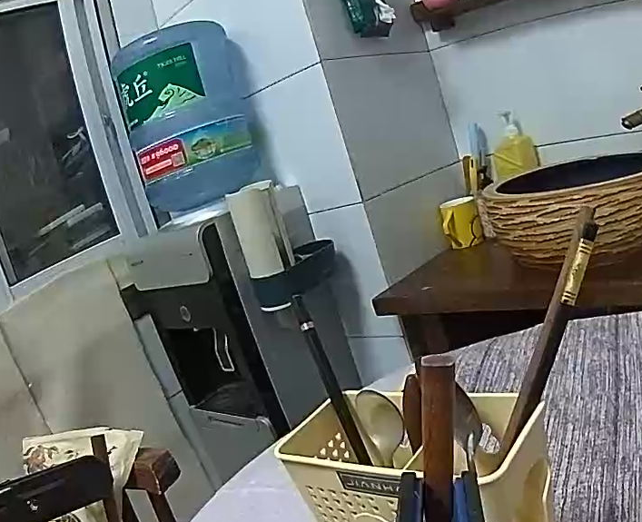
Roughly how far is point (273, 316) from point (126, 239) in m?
0.461

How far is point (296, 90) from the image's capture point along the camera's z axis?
1136 millimetres

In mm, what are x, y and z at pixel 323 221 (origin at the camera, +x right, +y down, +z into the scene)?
(5, -86, 1214)

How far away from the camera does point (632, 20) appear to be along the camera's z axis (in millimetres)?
987

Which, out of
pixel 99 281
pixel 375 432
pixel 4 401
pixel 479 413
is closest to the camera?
pixel 479 413

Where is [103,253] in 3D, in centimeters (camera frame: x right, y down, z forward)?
(-52.8, -3.1, 128.0)

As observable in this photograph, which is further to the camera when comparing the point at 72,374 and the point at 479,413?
the point at 72,374

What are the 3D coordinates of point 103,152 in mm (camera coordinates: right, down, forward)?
(-541, -274, 1290)

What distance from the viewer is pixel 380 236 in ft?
3.791

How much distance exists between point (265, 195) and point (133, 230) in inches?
18.86

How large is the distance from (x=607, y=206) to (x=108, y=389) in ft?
3.582

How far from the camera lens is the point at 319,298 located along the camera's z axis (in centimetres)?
123.6

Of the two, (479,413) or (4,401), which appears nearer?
(479,413)

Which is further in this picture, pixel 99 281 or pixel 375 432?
pixel 99 281

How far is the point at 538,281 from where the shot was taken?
34.71 inches

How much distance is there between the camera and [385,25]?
113.8cm

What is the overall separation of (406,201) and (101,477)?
42.33 inches

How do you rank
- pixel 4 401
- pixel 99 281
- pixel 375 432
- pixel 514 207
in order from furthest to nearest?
pixel 99 281, pixel 4 401, pixel 514 207, pixel 375 432

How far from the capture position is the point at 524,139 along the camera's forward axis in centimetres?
121.3

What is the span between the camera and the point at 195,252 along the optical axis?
1.052 m

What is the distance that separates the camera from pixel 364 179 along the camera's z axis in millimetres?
1133

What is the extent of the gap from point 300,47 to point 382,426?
93.1 cm

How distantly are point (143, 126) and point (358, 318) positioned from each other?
2.064 feet
